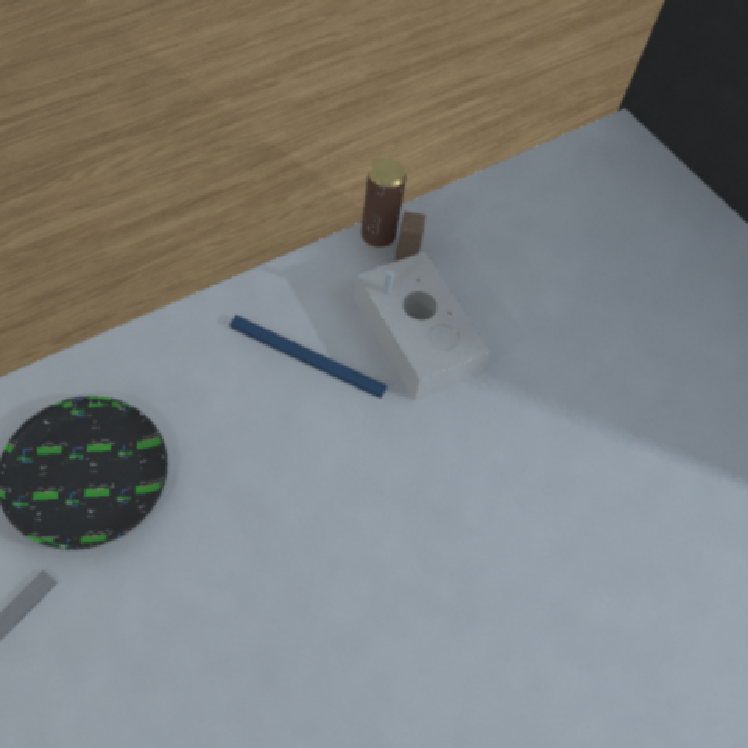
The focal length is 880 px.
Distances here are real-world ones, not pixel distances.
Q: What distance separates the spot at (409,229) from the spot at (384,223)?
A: About 0.049 metres.
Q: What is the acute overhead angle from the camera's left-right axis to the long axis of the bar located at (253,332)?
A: About 26 deg.
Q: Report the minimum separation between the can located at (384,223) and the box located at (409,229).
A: About 0.008 metres.
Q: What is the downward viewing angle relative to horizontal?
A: About 58 deg.
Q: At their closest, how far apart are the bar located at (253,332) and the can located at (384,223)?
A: About 0.205 metres.
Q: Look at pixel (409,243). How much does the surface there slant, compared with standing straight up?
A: About 0 deg.
